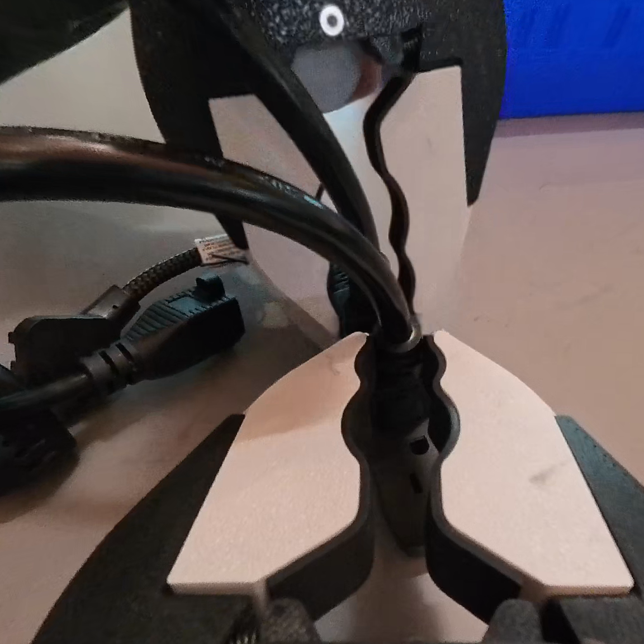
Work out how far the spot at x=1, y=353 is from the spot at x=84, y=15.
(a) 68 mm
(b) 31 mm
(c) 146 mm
(c) 146 mm
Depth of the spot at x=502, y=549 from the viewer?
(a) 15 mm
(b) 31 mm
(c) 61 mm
(c) 61 mm
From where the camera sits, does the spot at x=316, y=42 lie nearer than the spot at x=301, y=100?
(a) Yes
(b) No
(b) No
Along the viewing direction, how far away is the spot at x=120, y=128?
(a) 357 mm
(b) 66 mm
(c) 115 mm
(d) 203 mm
(a) 357 mm
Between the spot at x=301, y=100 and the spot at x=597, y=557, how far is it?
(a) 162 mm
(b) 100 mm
(b) 100 mm
